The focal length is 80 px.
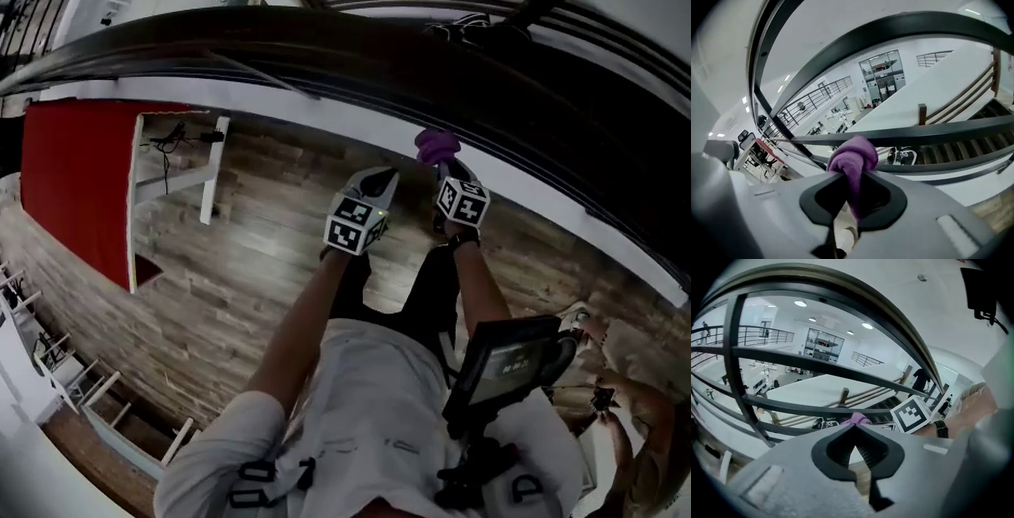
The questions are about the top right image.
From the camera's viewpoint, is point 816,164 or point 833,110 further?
point 833,110

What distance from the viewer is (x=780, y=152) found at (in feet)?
5.46

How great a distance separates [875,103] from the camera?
779.8 cm

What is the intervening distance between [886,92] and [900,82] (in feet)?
4.99

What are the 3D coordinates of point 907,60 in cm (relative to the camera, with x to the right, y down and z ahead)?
(421.7, -532.1, 443.2)

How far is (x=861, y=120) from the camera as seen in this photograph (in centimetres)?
207.8

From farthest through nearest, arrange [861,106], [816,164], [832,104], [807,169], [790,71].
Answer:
[861,106] → [832,104] → [790,71] → [807,169] → [816,164]

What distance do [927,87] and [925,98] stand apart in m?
0.22

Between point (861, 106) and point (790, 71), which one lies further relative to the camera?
point (861, 106)

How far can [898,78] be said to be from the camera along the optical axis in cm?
575.5

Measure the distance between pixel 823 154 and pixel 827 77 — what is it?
546.9cm

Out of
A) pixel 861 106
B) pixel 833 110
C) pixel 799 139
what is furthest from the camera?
pixel 833 110

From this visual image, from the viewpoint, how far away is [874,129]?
208.2 cm

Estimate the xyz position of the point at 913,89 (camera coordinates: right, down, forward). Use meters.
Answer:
(1.059, -0.708, 1.150)

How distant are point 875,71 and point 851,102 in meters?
3.72

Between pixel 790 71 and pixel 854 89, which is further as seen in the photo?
pixel 854 89

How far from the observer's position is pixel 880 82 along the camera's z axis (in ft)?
21.55

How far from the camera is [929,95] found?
3.485 feet

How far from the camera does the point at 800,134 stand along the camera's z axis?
285.2 cm

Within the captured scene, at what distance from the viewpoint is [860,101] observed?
26.746 feet

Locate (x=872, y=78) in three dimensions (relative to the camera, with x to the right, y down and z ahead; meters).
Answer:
(1.747, -4.636, 6.582)

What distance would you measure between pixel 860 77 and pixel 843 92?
2776 millimetres

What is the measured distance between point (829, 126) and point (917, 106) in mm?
4063
